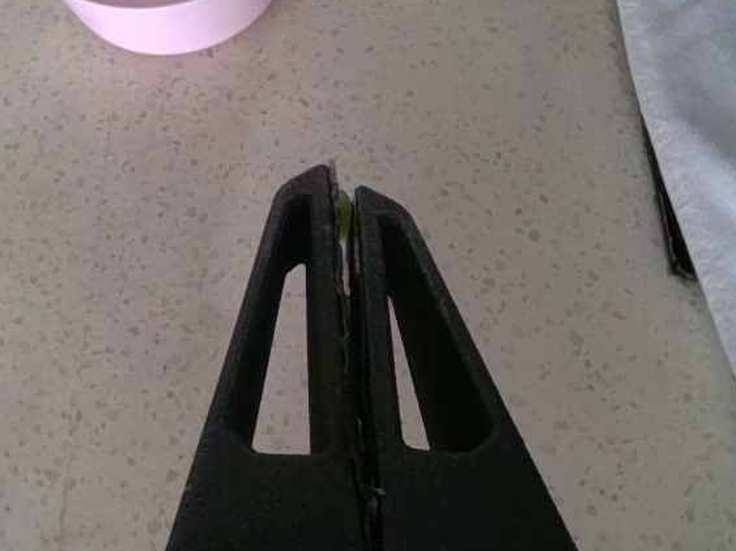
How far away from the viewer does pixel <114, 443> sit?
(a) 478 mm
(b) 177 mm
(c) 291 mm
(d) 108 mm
(c)
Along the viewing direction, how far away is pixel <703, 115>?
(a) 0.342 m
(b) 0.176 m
(a)
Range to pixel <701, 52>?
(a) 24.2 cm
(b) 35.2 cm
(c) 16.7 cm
(b)
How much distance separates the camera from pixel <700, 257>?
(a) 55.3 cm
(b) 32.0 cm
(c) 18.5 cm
(b)
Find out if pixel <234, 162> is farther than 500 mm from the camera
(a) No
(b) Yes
(a)
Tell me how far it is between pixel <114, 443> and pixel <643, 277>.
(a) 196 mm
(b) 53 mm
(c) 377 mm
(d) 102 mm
(a)
